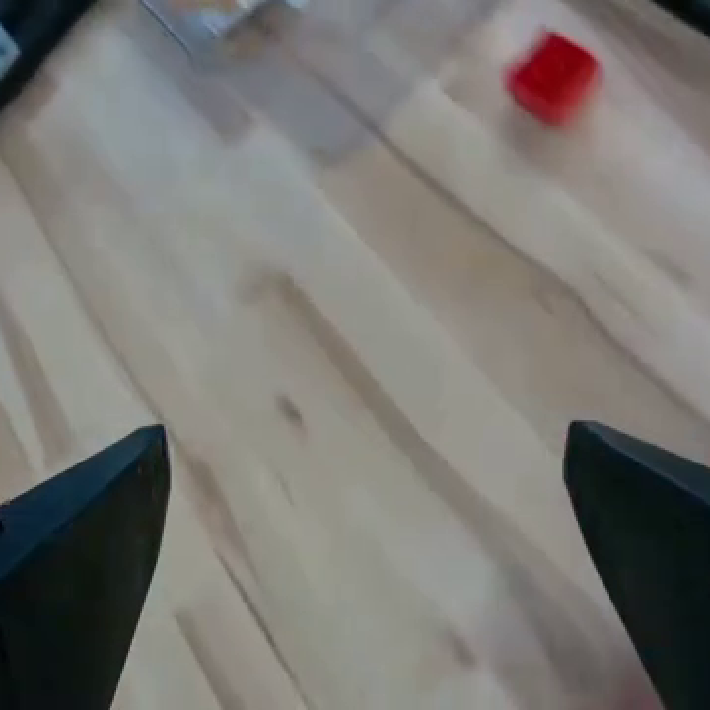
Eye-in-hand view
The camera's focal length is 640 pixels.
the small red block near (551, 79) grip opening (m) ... 0.04
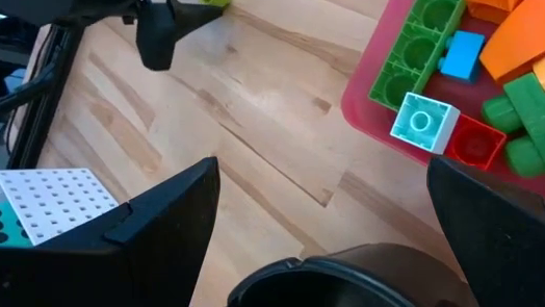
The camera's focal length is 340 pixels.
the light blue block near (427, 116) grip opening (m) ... 0.04
